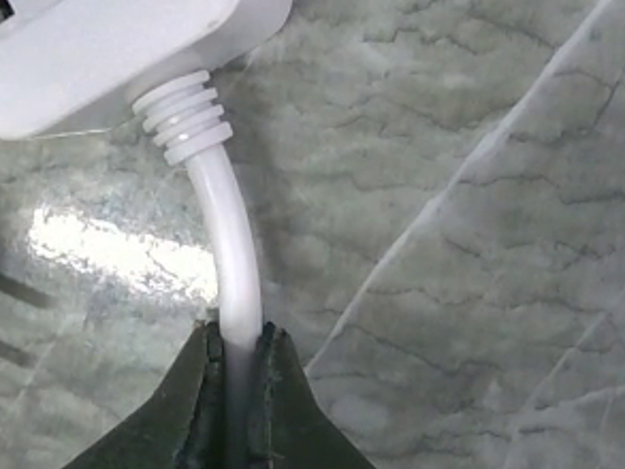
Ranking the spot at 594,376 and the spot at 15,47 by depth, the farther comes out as the spot at 594,376.
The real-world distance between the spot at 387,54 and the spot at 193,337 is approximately 5.7 cm.
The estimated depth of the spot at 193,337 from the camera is 14.0 cm.
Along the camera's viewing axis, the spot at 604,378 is 14.4 cm out.
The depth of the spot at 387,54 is 13.9 cm.
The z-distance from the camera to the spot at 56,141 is 15.0 cm.
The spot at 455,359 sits 14.7 cm from the camera.
